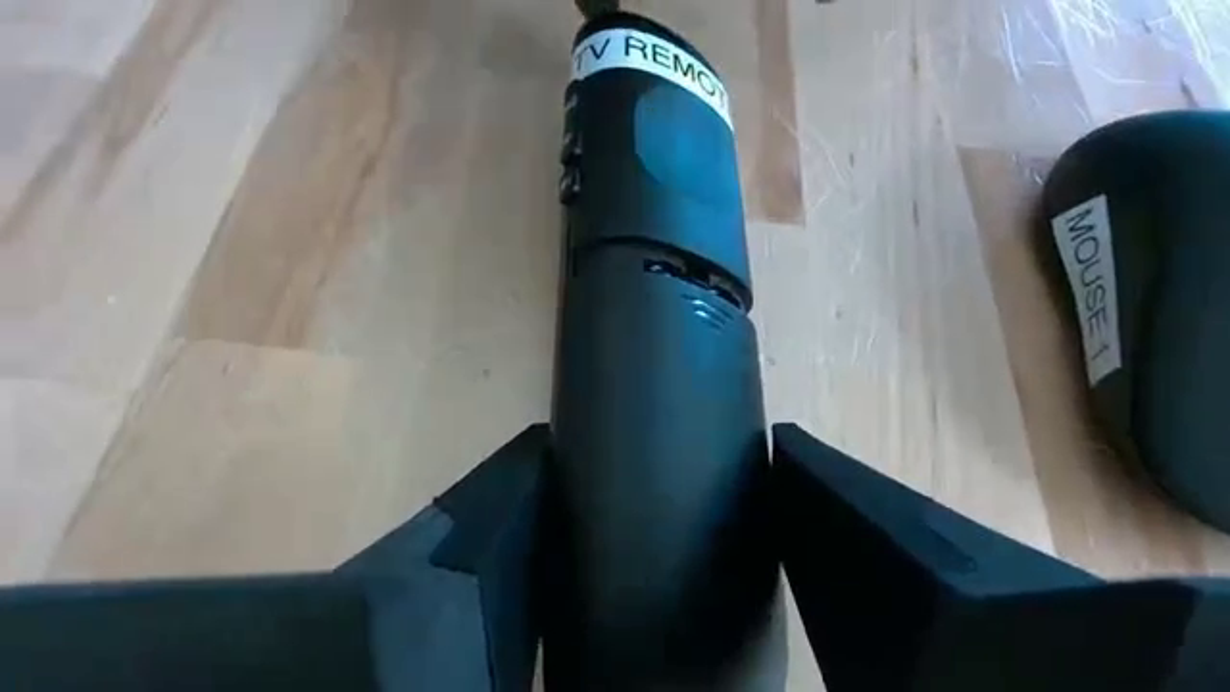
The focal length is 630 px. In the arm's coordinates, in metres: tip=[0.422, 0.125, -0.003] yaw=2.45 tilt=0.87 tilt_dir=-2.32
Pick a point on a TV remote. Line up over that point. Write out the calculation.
TV remote: at (644, 346)
Where the gripper would land: (674, 452)
Gap right in the picture ≈ -0.008 m
Gap up in the picture ≈ 0.009 m
Picture right, in the arm's axes = (cos(yaw), sin(yaw)) = (cos(2.45), sin(2.45)) = (-0.770, 0.638)
Picture up, in the arm's axes = (-sin(yaw), cos(yaw)) = (-0.638, -0.770)
Move = gap right × picture right + gap up × picture up = -0.008 × (-0.770, 0.638) + 0.009 × (-0.638, -0.770) = (0.000, -0.012) m
Target = tip + move = (0.422, 0.125) + (0.000, -0.012) = (0.422, 0.113) m
Length of the move = √(0.000² + (-0.012)²) = 0.012 m
Already lined up (within 0.02 m)? 0.012 < 0.02, so yes
